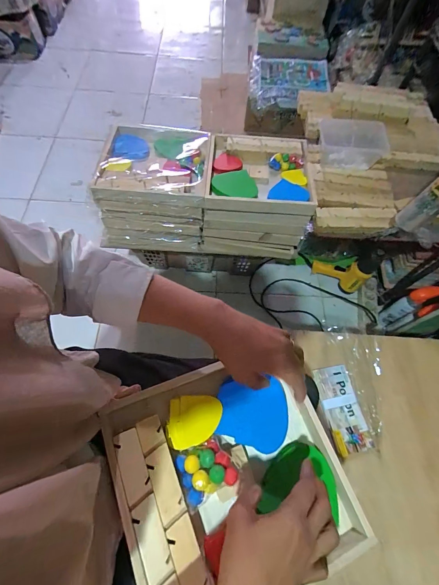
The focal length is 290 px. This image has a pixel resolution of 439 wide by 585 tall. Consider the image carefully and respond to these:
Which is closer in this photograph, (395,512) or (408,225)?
(395,512)

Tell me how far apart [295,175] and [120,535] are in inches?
31.42

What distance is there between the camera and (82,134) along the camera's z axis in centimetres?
144.4

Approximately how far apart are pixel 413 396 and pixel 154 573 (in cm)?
60.5

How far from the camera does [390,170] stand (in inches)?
32.97

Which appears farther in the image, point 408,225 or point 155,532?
point 408,225

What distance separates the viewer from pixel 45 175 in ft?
5.099

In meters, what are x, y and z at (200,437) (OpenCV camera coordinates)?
(-0.026, 0.192, 0.377)

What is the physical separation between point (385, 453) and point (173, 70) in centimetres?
221.8

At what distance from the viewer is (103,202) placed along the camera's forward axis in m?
0.716

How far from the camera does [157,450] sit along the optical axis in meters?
0.353

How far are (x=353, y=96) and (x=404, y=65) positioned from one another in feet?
1.998

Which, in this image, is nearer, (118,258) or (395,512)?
(118,258)

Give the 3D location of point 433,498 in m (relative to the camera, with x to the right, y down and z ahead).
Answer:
(0.409, 0.393, 0.545)

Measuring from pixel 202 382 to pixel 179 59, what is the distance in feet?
7.460

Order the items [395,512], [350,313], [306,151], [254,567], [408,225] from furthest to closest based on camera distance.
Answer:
[350,313] → [306,151] → [408,225] → [395,512] → [254,567]

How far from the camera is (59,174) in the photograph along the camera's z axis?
60.82 inches

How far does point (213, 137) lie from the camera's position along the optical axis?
0.821 meters

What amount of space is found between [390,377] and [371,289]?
0.516 metres

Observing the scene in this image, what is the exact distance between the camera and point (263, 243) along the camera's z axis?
82.7 cm

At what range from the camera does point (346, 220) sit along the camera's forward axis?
0.712 m

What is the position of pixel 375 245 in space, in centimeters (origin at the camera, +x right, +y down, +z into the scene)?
(56.1, -16.8, 102.8)

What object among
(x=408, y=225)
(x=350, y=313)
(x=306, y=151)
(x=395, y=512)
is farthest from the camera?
(x=350, y=313)
